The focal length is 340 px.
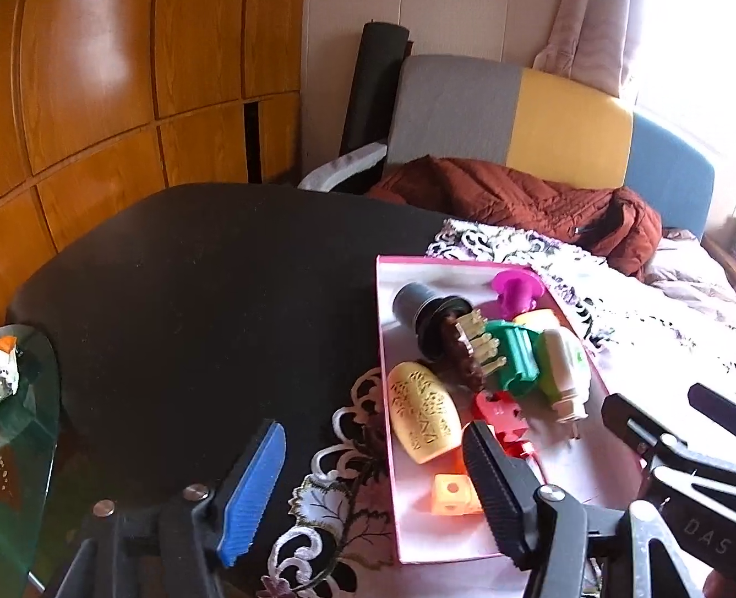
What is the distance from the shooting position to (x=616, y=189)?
0.71m

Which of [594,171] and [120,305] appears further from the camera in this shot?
[594,171]

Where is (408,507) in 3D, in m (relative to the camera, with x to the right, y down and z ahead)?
(0.025, 0.129, 0.182)

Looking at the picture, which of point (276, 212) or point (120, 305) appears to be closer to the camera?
point (120, 305)

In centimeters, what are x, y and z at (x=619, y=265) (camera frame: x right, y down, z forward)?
(56.0, -9.2, 60.5)

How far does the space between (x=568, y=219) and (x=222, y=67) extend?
1082mm

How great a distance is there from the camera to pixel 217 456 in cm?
20.7

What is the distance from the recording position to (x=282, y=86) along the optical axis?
113.7 centimetres

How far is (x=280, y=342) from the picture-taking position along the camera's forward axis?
0.987 feet

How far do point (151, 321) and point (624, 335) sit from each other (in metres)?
0.55

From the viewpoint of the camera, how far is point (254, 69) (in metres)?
0.96

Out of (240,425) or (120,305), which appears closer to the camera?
(240,425)

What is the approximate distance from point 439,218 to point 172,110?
0.80 metres

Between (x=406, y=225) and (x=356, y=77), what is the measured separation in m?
0.89

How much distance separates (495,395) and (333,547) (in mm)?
159

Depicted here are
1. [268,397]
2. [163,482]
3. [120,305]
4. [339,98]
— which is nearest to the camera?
[163,482]

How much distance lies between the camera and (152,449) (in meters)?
0.20

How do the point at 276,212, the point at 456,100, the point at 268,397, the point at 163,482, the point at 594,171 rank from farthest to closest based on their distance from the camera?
the point at 456,100, the point at 594,171, the point at 276,212, the point at 268,397, the point at 163,482

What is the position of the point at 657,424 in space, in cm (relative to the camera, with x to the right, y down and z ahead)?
(12.5, 5.0, 9.8)

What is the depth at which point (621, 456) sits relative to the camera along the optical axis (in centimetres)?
18.7

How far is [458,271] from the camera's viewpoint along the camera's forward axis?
1.221 ft

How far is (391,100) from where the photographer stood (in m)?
1.02

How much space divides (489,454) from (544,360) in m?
0.18
